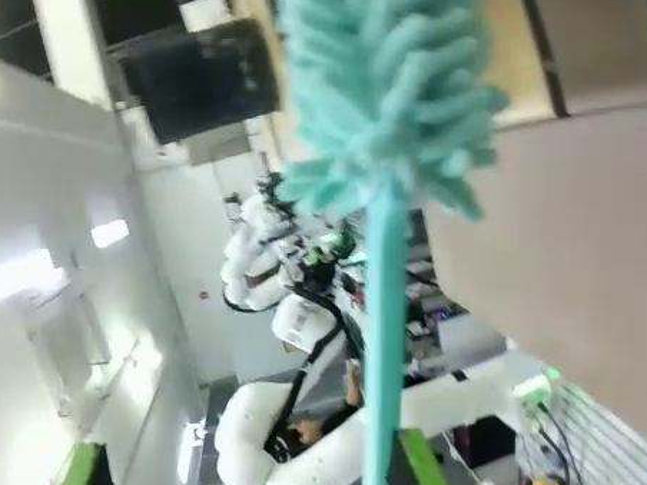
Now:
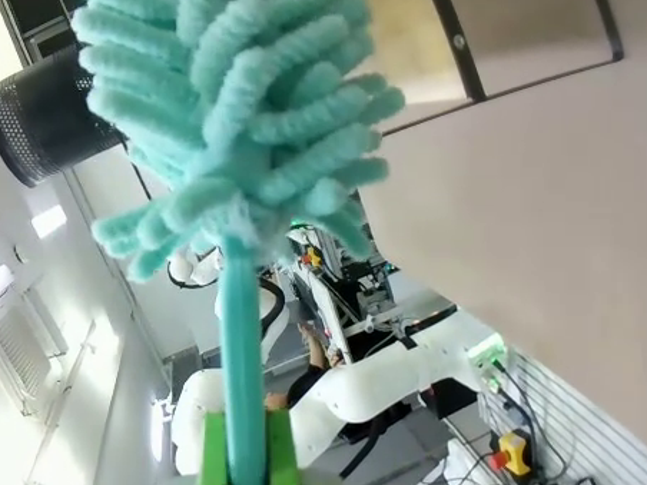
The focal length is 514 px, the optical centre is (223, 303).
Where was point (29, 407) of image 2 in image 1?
[66, 408]
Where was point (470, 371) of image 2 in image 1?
[514, 410]
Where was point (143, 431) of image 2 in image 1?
[173, 451]
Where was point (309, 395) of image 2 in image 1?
[359, 416]
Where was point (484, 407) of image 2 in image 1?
[521, 450]
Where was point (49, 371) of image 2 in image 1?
[90, 377]
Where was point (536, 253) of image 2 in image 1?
[594, 284]
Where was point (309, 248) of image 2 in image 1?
[364, 287]
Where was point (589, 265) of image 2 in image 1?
[642, 292]
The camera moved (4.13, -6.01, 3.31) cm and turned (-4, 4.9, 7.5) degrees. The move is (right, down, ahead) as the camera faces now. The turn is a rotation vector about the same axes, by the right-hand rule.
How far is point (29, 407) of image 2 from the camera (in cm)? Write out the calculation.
Match in image 1: (66, 408)
Lens distortion: too large to triangulate
Depth by eye ≈ 292.2 cm
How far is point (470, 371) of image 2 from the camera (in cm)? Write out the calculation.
Match in image 1: (514, 410)
Lens distortion: too large to triangulate
Depth by eye ≈ 97.1 cm
